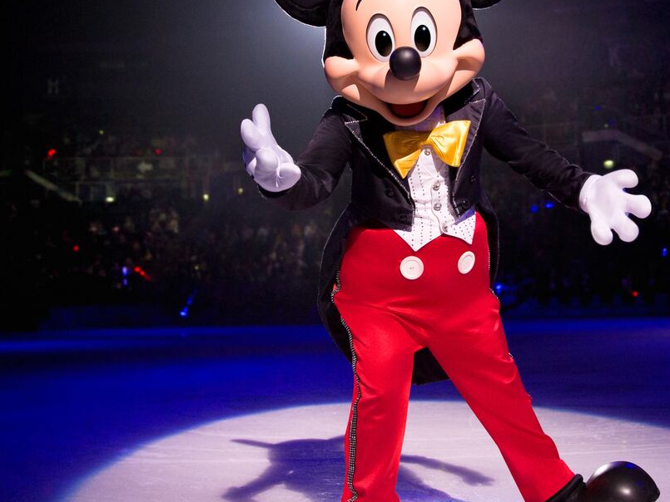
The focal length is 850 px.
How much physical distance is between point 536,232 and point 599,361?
8218 millimetres

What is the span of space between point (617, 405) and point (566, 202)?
202 centimetres

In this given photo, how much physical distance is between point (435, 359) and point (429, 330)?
127 millimetres

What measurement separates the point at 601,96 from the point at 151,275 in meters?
8.68

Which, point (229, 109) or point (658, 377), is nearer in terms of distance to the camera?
point (658, 377)

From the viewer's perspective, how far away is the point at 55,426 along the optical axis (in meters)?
4.17

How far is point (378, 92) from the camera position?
2.06 meters

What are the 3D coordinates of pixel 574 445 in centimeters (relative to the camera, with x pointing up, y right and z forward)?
(-70, 86, 306)

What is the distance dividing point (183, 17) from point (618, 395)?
13.6 metres

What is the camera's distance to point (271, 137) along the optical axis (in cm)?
194

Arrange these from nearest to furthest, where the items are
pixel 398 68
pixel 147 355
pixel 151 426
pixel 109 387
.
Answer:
1. pixel 398 68
2. pixel 151 426
3. pixel 109 387
4. pixel 147 355

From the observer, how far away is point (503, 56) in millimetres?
16642

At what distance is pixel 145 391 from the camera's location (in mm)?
5324

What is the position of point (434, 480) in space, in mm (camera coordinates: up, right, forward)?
(-716, 314, 2720)

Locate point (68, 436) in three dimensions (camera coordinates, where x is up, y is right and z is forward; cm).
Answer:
(-78, -112, 388)

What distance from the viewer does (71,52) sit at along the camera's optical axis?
58.6ft

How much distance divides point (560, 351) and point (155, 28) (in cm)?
1192

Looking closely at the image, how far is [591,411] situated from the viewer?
12.3 ft

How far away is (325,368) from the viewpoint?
621cm

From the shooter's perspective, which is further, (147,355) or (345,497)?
(147,355)

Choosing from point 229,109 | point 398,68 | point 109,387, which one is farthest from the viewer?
point 229,109

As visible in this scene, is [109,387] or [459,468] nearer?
[459,468]

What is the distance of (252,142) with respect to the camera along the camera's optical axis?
1.90 m
